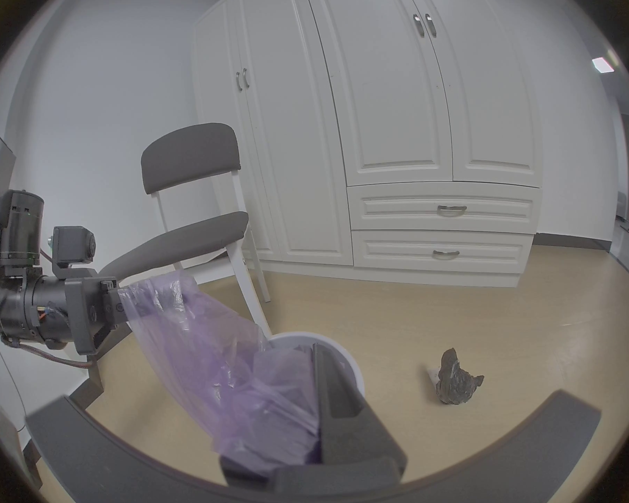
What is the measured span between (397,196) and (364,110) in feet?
1.122

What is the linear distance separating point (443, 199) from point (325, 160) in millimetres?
475

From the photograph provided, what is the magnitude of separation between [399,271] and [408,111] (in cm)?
64.3

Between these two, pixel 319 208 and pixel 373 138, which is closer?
pixel 373 138

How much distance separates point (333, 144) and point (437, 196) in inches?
17.28

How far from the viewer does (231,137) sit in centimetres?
55.0

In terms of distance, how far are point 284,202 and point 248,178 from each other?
239 millimetres

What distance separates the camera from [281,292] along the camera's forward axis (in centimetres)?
88.1

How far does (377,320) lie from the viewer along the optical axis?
0.620 meters

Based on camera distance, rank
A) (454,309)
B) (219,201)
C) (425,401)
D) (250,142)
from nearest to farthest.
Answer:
(425,401)
(454,309)
(250,142)
(219,201)

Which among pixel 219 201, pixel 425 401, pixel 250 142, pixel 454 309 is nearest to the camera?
pixel 425 401

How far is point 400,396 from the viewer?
353 mm

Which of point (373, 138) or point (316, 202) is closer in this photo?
point (373, 138)

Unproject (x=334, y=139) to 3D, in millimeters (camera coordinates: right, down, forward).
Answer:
(81, -433, 630)

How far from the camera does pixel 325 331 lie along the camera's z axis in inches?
24.32

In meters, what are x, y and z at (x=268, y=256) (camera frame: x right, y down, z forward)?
(-0.270, 0.030, 1.043)

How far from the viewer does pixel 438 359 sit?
0.416 m

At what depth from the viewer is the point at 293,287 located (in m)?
0.914

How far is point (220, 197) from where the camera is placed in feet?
3.271

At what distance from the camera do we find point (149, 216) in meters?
0.749

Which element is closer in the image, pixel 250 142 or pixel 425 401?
pixel 425 401

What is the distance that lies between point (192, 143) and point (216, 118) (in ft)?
1.400

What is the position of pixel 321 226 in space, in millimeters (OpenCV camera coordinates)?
(33, -113, 819)
